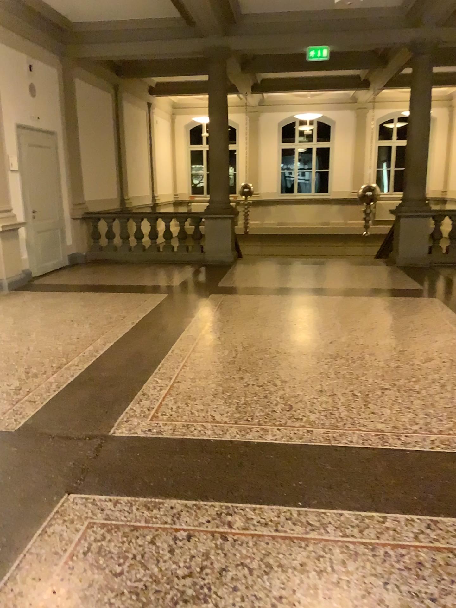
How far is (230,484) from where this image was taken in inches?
92.0

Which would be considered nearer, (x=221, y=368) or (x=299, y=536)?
(x=299, y=536)

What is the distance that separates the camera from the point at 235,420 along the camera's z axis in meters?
2.99

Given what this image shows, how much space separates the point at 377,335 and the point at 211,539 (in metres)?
2.85

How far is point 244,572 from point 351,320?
323 centimetres

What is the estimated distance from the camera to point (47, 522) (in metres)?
2.10

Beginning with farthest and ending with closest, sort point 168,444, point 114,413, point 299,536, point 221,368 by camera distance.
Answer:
point 221,368 → point 114,413 → point 168,444 → point 299,536

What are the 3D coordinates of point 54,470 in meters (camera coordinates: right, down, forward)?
(-0.84, 0.85, 2.48)

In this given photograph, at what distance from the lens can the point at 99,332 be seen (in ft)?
15.2

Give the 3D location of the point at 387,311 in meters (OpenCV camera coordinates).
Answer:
(1.58, 0.14, 4.99)

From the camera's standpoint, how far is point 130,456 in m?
2.59

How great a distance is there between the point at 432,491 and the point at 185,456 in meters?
1.17

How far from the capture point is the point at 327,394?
131 inches

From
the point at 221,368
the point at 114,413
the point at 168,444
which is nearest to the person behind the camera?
the point at 168,444

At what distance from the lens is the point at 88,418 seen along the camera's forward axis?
3.04 meters

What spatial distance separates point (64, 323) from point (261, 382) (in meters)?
2.32

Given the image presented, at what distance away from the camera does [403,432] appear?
278 centimetres

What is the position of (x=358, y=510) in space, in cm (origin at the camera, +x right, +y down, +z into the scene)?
(56, 90, 214)

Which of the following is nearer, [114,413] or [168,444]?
[168,444]

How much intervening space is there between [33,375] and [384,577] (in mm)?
2794

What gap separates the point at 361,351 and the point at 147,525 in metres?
2.50

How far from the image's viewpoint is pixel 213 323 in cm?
481
